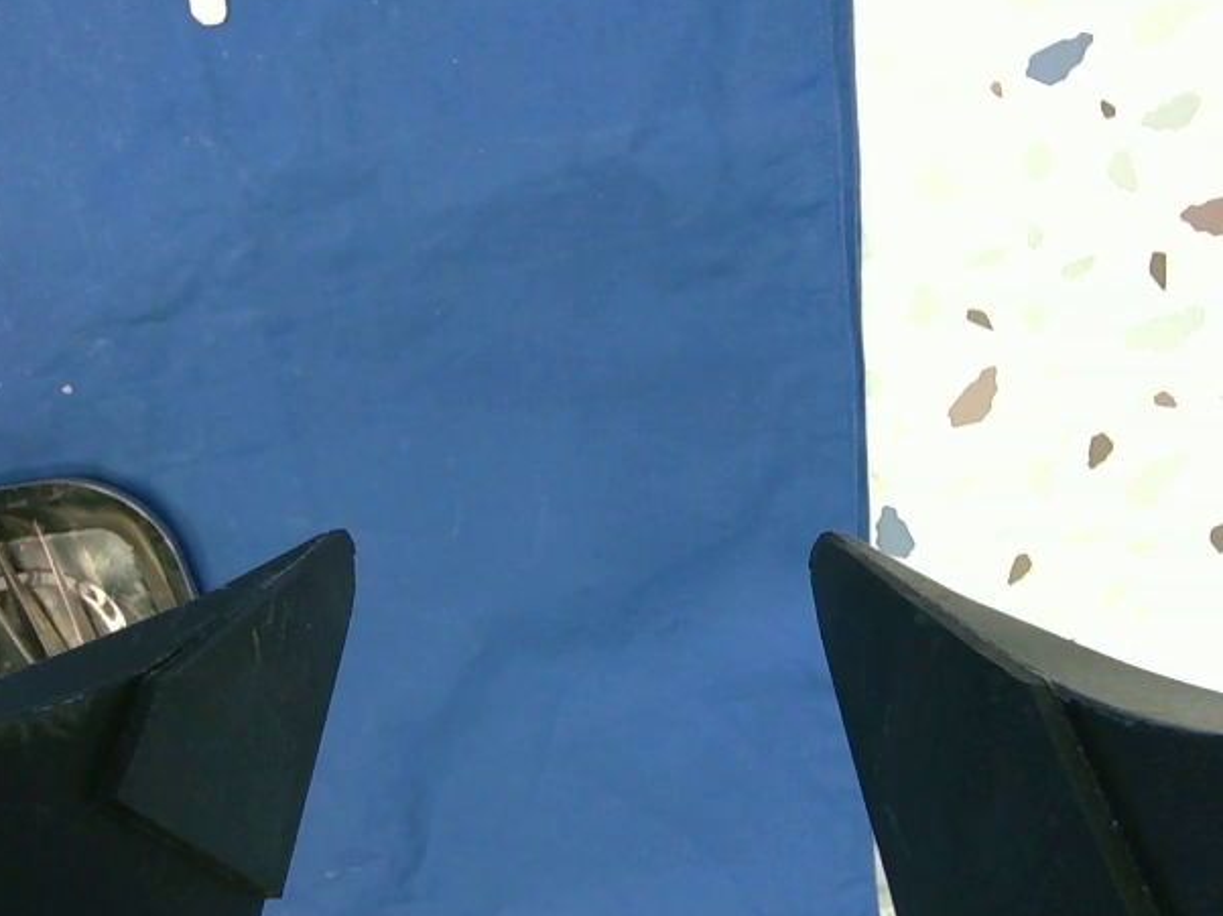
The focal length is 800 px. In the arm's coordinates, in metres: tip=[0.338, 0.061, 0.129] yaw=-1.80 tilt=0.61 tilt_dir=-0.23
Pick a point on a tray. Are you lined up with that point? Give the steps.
Tray: pixel (45, 547)
Going straight down, the gripper lands at: (586, 420)
Error right in the image ≈ -0.184 m
Error up in the image ≈ -0.043 m
Image right, in the arm's axes = (cos(yaw), sin(yaw)) = (cos(-1.80), sin(-1.80)) = (-0.227, -0.974)
Image up, in the arm's axes = (-sin(yaw), cos(yaw)) = (0.974, -0.227)
Move = error right × image right + error up × image up = -0.184 × (-0.227, -0.974) + (-0.043) × (0.974, -0.227) = (0.000, 0.189) m
Target = tip + move = (0.338, 0.061) + (0.000, 0.189) = (0.338, 0.250) m
Length of the move = √(0.000² + 0.189²) = 0.189 m
Lined up (within 0.02 m)? 0.189 ≥ 0.02, so no
